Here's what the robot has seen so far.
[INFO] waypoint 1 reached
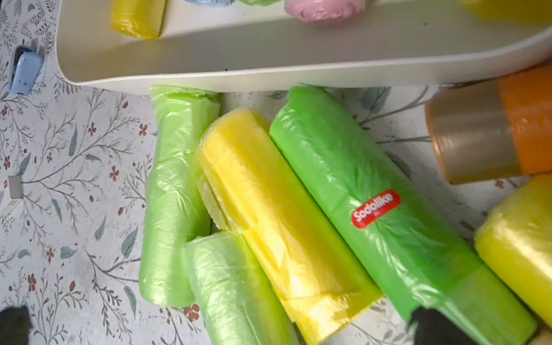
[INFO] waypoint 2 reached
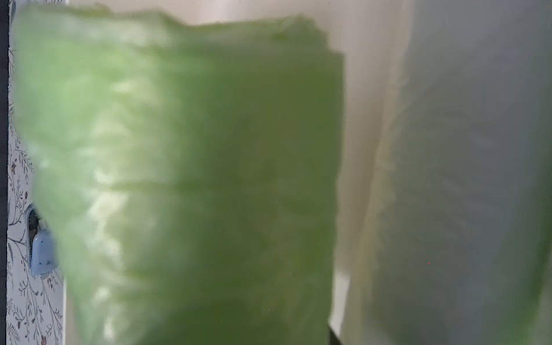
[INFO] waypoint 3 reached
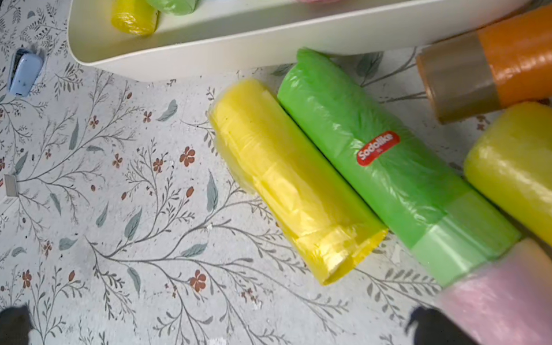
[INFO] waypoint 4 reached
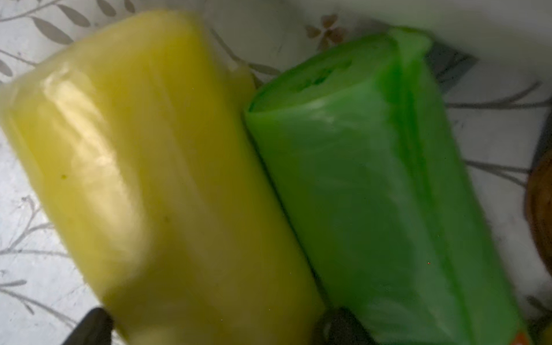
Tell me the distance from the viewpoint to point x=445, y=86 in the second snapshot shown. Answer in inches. 3.3
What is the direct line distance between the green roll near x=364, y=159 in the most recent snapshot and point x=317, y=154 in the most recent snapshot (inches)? 0.4
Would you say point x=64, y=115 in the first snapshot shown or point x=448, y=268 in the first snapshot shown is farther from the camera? point x=64, y=115 in the first snapshot shown
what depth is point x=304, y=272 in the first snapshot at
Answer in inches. 8.5
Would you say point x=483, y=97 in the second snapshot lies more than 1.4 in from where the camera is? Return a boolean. true
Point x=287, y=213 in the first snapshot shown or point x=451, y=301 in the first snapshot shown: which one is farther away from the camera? point x=287, y=213 in the first snapshot shown
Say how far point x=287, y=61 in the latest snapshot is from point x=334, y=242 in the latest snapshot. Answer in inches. 2.0
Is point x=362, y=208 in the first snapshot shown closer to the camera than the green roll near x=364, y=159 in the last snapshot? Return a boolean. false
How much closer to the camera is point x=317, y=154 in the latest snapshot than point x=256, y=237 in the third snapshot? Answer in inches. 8.7
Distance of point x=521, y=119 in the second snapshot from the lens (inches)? 3.2
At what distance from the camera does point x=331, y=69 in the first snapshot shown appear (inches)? 7.2
